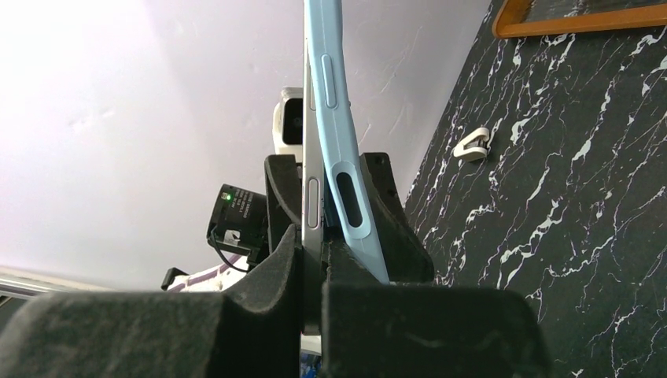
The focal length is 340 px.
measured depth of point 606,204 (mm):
352
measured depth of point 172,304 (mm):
34
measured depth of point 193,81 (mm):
690
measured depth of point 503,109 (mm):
560
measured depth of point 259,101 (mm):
720
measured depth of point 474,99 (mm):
650
